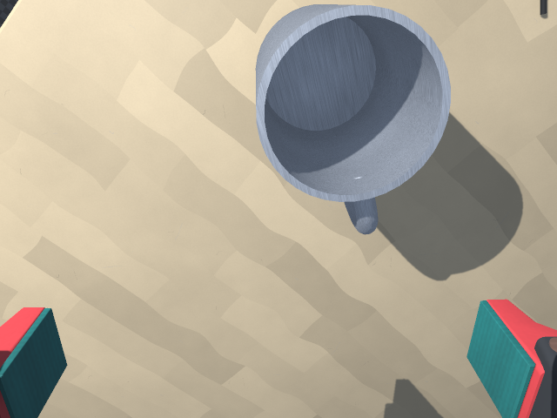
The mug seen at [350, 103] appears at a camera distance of 24.7 centimetres.
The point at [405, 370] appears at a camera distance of 35.1 centimetres.
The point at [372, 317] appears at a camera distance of 32.4 centimetres.
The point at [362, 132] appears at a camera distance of 22.3 centimetres.
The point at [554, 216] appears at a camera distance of 29.2 centimetres.
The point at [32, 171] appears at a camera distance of 25.9 centimetres.
